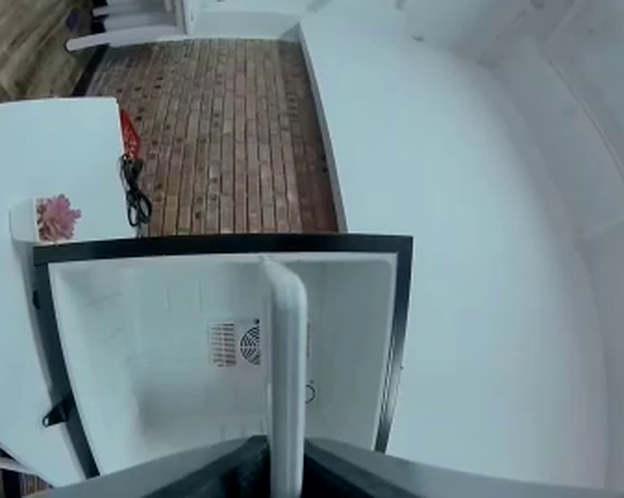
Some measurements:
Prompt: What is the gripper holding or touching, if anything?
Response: A long white piece with a rounded edge

Prompt: how far apart pixel [19, 230] and the spot located at [284, 447]
(in mm)
Response: 351

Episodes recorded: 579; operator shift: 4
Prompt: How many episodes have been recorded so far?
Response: 579 episodes

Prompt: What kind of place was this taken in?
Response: Indoors, in a room with white and brick-patterned surfaces

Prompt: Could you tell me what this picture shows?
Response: A gripper's black fingers are at a long white piece in front of an open, box-like white compartment with a dark frame, with a pink flower design, a black cord and a brick-patterned surface nearby.

